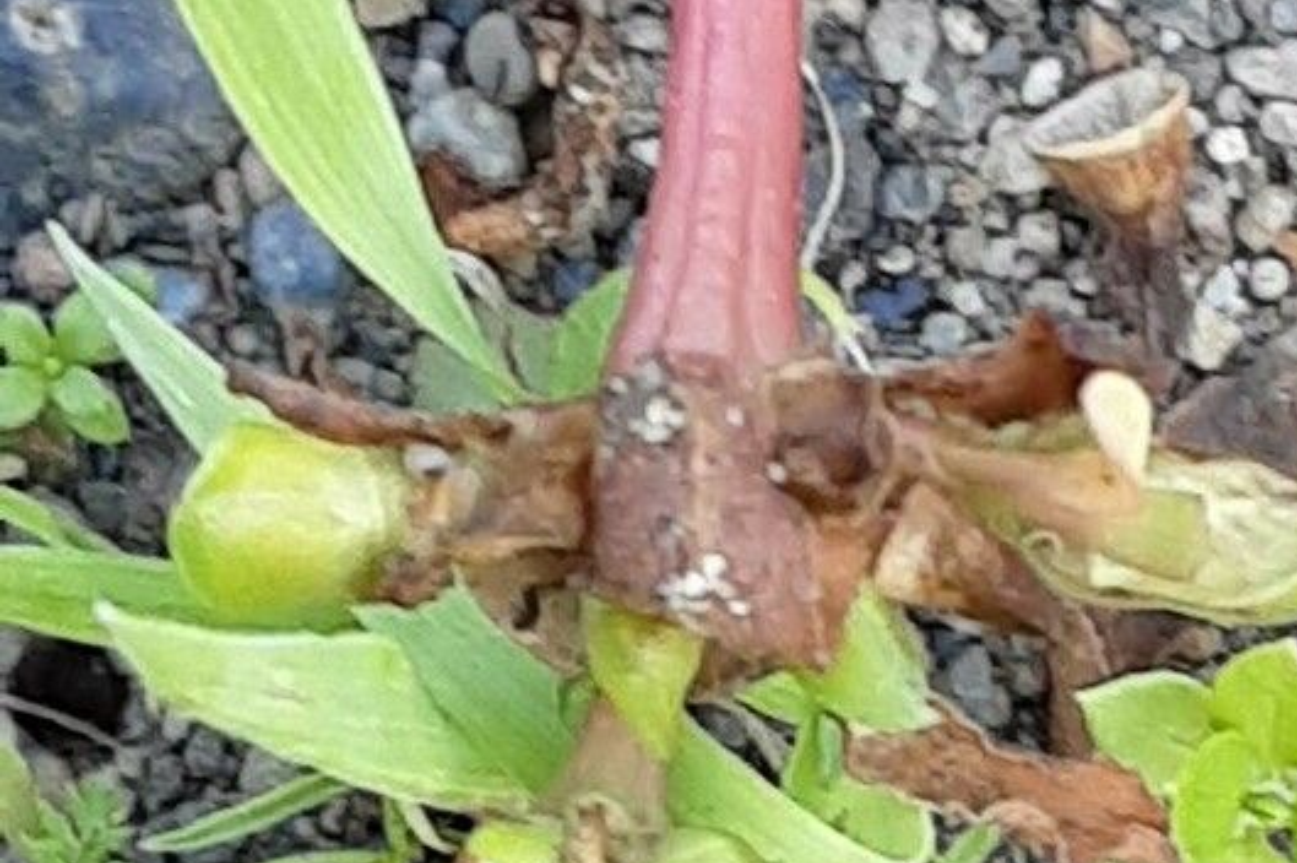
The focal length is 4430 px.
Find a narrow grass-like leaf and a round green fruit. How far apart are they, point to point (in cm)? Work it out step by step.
Narrow grass-like leaf: at (315, 707), depth ≈ 21.7 cm
Round green fruit: at (288, 525), depth ≈ 20.7 cm
Gap in the image plane ≈ 0.9 cm
Depth gap = 21.7 - 20.7 = 1.0 cm
Straight-line distance = √(gap in the image plane² + depth gap²) = √(0.9² + 1.0²) = 1.3 cm
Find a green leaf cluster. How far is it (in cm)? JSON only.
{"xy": [1256, 785], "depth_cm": 23.4}
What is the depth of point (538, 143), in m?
0.277
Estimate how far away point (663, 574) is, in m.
0.214
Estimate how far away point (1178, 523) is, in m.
0.215
